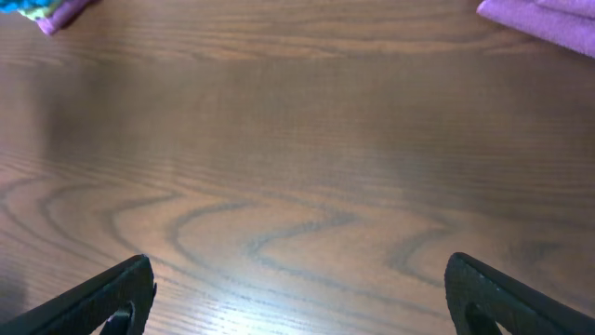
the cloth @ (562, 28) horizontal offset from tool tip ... Right 9.3 inches
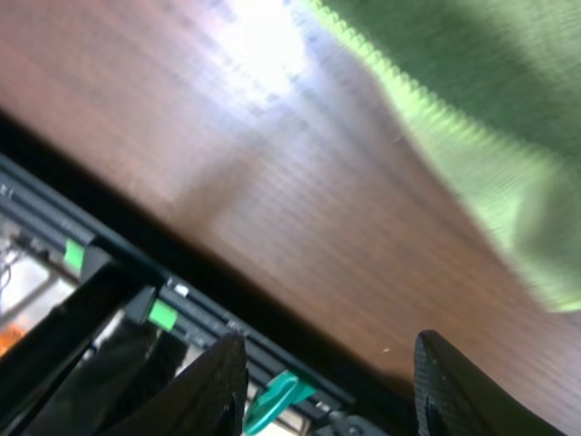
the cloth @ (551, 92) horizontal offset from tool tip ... Right 2.7 inches
